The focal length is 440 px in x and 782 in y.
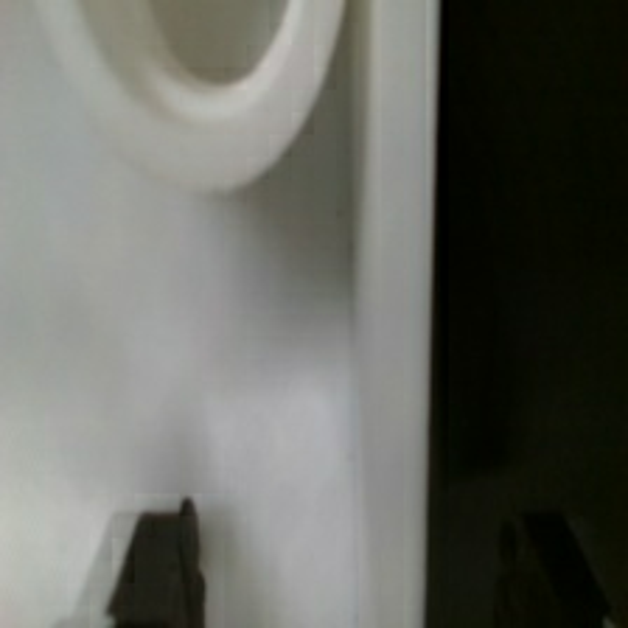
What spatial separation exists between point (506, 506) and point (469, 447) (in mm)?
12

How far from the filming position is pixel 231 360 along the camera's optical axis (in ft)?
0.260

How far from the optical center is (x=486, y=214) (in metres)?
0.083

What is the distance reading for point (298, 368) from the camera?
0.264 feet

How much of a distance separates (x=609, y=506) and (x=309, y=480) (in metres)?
0.067

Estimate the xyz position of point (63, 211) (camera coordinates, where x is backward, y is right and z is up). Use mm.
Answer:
(-72, -41, 9)

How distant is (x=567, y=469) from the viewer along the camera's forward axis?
9.4cm

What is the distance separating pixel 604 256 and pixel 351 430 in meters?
0.052

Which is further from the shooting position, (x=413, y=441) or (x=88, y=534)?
(x=88, y=534)

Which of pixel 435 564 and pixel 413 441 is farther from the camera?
pixel 435 564

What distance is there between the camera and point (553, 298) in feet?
0.284

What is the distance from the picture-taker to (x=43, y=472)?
0.264 ft

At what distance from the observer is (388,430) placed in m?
0.060

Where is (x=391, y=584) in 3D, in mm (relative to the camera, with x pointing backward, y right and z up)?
(-65, 11, -23)

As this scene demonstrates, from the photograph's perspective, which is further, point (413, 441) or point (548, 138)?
point (548, 138)

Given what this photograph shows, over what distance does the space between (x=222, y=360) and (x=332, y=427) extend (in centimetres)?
2.1

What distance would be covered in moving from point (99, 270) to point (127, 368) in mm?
11

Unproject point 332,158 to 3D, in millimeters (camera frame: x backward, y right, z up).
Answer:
(-74, 2, 14)

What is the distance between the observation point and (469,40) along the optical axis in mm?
77

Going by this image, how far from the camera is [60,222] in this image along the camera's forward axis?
72 millimetres

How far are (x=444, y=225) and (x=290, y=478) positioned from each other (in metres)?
0.040
